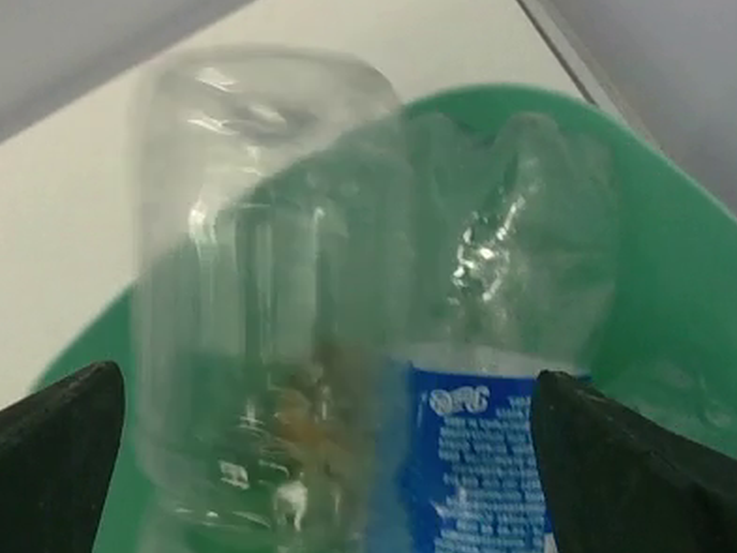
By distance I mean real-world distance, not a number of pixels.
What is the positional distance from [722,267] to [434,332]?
8.3 cm

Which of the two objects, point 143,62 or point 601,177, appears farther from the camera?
point 143,62

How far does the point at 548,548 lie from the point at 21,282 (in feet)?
1.354

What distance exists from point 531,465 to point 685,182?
0.278 ft

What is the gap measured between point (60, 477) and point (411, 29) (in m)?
0.446

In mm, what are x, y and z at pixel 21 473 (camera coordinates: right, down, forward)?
(-49, 28, 100)

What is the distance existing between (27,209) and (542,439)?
1.472 feet

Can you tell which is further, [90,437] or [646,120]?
[646,120]

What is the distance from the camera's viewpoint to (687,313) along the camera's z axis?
225mm

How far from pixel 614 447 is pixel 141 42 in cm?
49.0

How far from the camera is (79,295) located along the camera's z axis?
476mm

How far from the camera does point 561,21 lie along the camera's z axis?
21.24 inches

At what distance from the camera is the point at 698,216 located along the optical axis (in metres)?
0.201

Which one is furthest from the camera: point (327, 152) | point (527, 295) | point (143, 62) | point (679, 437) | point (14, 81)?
point (143, 62)

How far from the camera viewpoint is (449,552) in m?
0.184

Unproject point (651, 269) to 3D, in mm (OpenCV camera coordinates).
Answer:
(85, -2, 224)

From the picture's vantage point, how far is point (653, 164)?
200 millimetres

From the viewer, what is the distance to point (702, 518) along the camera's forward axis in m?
0.082

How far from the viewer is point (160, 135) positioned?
501 millimetres

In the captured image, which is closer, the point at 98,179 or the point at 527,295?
the point at 527,295

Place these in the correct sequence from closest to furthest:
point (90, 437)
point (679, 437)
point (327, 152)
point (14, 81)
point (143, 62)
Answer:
1. point (679, 437)
2. point (90, 437)
3. point (327, 152)
4. point (14, 81)
5. point (143, 62)

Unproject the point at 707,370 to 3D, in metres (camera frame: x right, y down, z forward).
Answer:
(0.103, 0.029, 0.227)

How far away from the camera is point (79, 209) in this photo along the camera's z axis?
1.615ft
